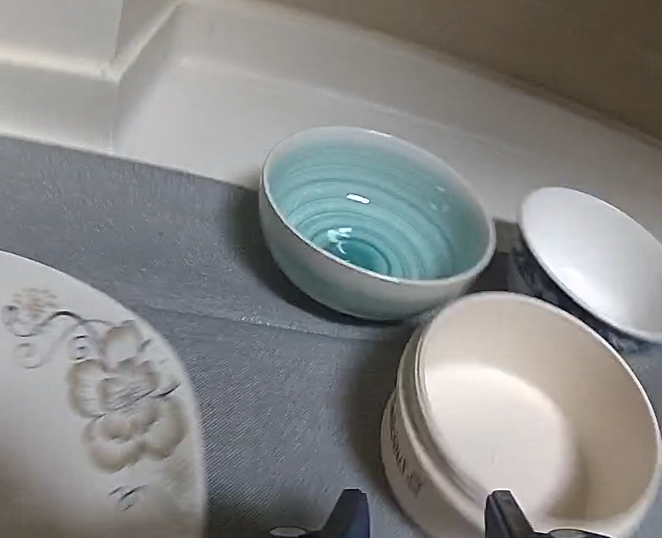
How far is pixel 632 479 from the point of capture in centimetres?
24.2

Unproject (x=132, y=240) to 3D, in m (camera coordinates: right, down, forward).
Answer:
(-0.101, -0.016, 0.312)

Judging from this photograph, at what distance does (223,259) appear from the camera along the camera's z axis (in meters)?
0.322

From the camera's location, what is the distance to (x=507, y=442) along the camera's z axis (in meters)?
0.281

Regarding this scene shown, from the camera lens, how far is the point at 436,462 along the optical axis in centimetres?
21.3

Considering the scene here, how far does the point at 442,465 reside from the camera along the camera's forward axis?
0.211m

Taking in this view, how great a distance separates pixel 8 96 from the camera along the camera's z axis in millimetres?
337

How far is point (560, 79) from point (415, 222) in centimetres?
23.5

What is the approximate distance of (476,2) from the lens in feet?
1.460

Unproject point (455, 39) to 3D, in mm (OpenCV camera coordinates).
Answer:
(91, -182, 468)

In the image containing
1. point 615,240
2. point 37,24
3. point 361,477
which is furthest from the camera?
point 615,240

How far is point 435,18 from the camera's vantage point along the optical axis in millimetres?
457

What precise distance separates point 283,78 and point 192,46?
77 millimetres

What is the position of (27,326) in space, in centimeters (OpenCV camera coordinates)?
(-11.6, 1.8, 22.0)

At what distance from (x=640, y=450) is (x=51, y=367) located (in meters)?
0.248

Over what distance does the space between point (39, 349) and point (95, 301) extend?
2.9 centimetres

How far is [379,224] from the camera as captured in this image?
349 millimetres

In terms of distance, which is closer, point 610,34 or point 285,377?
point 285,377

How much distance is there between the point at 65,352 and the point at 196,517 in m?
0.082

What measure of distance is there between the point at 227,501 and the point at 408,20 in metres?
0.375

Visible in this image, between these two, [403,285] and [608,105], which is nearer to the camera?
[403,285]

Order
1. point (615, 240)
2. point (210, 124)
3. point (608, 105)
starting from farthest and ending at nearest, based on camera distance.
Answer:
point (608, 105), point (210, 124), point (615, 240)

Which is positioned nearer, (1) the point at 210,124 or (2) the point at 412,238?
(2) the point at 412,238
